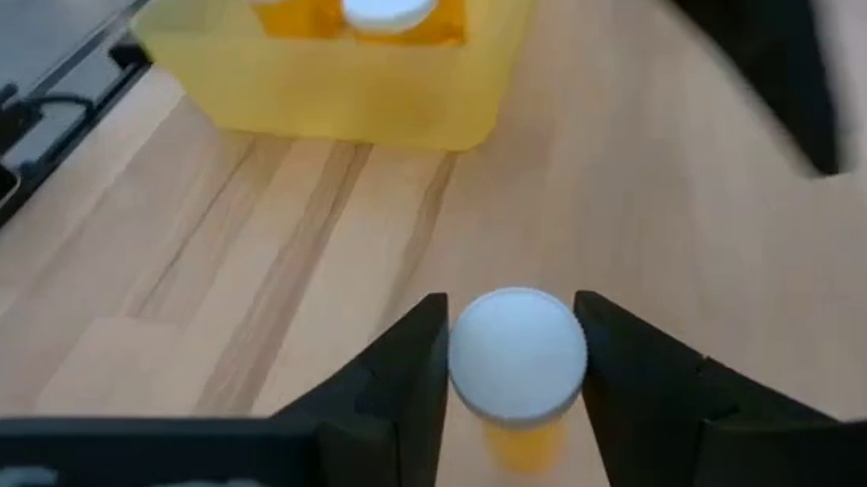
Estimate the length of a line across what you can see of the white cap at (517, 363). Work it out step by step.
Physical span ≈ 2.5 cm
Endpoints: (517, 288), (517, 427)
Span in the image = 427 - 288 = 139 px
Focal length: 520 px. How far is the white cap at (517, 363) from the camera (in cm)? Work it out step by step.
Depth = focal length · physical span / span in the image = 520 · 2.5 / 139 = 9.4 cm
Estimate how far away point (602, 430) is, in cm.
8.8
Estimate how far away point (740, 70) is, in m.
0.136
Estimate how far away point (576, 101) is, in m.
0.280
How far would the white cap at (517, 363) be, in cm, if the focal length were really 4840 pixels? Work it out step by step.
Depth = focal length · physical span / span in the image = 4840 · 2.5 / 139 = 87.1 cm
